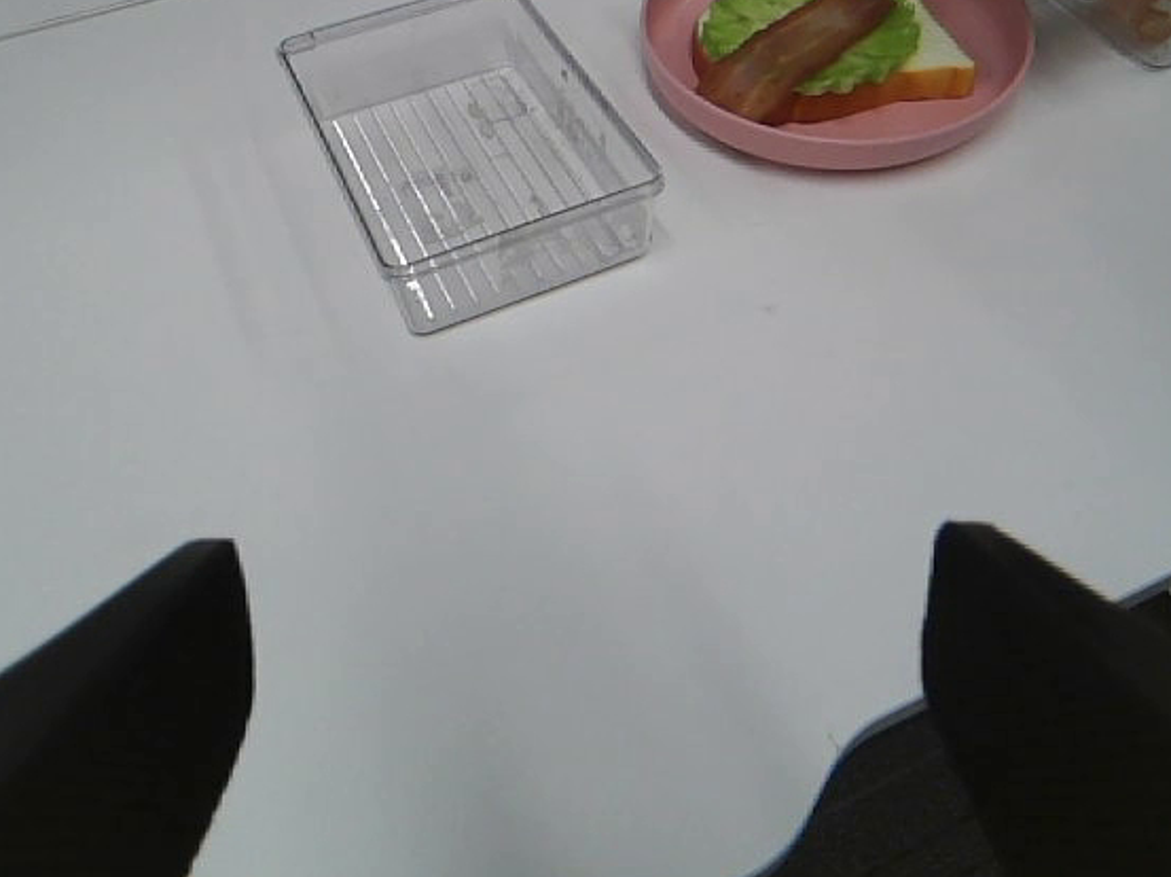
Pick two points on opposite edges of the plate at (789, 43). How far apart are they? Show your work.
True span ≈ 20.2 cm
Opposite edges: (644, 43), (1032, 43)
Span in pixels = 1032 − 644 = 388 px
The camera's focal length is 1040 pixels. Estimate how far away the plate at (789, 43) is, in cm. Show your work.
Depth = focal length × true span ÷ span in pixels = 1040 × 20.2 ÷ 388 = 54.1 cm
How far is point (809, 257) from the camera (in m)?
0.492
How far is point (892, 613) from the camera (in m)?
0.373
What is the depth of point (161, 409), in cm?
44.7
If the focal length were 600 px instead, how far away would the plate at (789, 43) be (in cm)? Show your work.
Depth = focal length × true span ÷ span in pixels = 600 × 20.2 ÷ 388 = 31.2 cm
